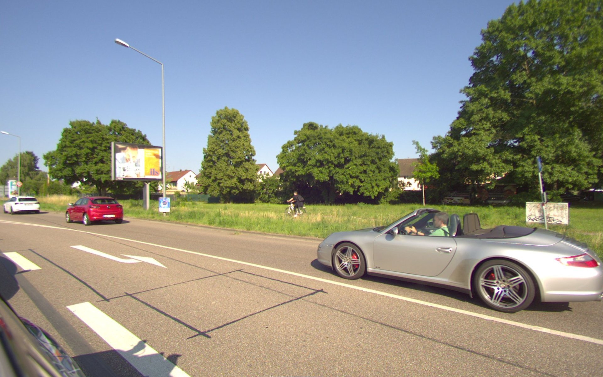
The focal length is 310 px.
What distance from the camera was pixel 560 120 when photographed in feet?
95.6

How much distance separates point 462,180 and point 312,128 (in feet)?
63.6

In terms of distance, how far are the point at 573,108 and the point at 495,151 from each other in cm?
695

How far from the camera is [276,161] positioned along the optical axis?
40605mm

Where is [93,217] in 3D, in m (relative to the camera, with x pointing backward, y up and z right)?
(-14.99, -1.40, -9.71)

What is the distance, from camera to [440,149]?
3430cm

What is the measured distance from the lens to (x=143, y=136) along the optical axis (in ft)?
197

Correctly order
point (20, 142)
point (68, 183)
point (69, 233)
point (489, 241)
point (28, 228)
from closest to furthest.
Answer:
point (489, 241) < point (69, 233) < point (28, 228) < point (20, 142) < point (68, 183)

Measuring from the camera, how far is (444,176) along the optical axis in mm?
40981

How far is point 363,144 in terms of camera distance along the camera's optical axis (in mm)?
37754

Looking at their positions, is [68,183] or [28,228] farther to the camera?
[68,183]

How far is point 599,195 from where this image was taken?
39.9 m

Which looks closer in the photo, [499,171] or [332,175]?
[499,171]

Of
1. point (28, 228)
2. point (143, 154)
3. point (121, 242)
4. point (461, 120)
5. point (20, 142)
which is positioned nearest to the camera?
point (121, 242)

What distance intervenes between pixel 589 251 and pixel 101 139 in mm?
62358

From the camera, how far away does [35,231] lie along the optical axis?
13504 mm

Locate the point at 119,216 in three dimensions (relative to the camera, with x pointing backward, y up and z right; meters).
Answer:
(-15.22, -1.36, -8.60)

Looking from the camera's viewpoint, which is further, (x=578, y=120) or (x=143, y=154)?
(x=578, y=120)

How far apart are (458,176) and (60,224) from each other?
37.8m

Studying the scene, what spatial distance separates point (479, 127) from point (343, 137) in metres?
14.3

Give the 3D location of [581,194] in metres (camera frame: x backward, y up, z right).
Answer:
(-40.73, -0.88, 36.99)

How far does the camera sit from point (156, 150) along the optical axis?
26.0m

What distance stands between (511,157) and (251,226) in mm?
27141
